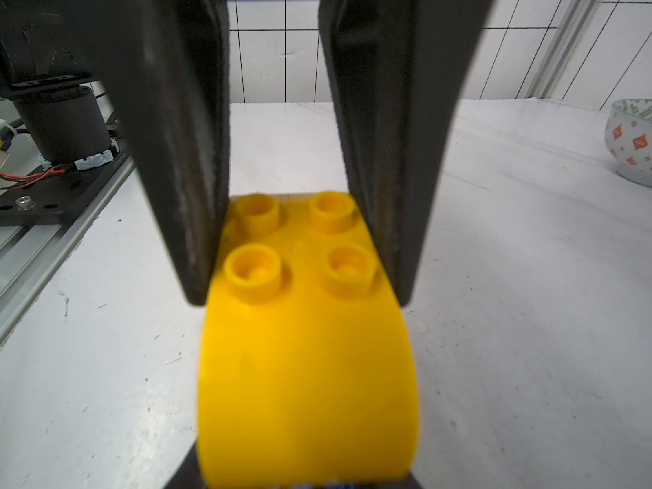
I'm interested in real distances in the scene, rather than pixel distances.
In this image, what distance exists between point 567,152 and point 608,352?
30.3 cm

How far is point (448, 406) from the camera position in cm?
13.3

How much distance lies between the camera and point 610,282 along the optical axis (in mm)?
208

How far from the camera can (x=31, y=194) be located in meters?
0.20

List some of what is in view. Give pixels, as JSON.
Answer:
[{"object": "rounded yellow lego brick", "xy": [305, 359]}]

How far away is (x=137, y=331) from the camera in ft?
0.45

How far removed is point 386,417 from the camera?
51 millimetres

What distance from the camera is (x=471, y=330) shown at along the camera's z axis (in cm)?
16.6

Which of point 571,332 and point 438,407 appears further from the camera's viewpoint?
point 571,332

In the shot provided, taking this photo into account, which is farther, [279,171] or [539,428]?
[279,171]

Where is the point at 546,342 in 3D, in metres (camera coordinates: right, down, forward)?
(0.118, 0.050, 0.166)

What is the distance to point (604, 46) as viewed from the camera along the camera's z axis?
1.728 ft

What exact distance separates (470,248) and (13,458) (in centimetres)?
27.2

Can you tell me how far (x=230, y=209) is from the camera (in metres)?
0.07

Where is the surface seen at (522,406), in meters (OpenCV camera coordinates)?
(0.088, 0.069, 0.138)

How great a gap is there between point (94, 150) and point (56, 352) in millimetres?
190

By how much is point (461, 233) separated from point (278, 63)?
1.479 feet

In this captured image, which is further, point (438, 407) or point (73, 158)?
point (73, 158)
